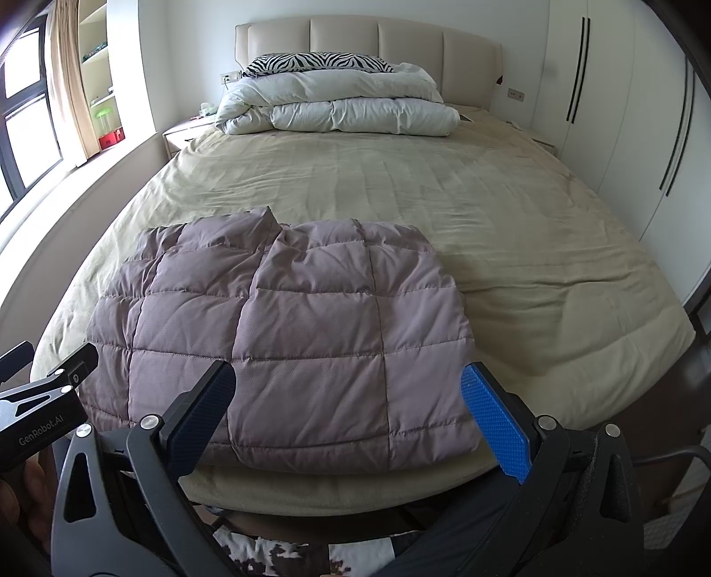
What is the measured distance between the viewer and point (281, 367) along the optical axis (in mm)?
259

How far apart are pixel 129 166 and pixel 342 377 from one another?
1800 millimetres

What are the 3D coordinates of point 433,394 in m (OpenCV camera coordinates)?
(0.093, 0.115, 0.259)

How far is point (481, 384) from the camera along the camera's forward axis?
93 mm

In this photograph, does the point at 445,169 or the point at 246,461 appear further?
the point at 445,169

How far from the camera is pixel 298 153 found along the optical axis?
766 millimetres

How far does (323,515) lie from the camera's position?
226 millimetres

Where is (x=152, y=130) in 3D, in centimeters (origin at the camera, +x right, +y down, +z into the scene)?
(-140.3, -112.4, 138.2)

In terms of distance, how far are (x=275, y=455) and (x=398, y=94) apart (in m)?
1.097

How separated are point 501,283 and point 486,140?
2.916 ft

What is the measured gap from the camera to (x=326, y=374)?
0.260 metres

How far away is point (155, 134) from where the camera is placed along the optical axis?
1372mm

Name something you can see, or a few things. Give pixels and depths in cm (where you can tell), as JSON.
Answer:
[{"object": "beige-sheeted bed", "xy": [489, 213], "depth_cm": 55.9}, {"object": "headboard", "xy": [369, 45]}, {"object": "zebra-print pillow", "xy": [320, 62], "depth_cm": 78.0}, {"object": "rolled white duvet", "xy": [338, 107], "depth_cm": 85.7}]

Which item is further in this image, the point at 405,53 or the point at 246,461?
the point at 405,53

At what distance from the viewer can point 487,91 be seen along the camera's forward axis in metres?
1.388

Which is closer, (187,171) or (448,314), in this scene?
(448,314)

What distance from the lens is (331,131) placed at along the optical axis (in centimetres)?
92.1

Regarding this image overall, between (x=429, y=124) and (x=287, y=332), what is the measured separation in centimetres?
94.6
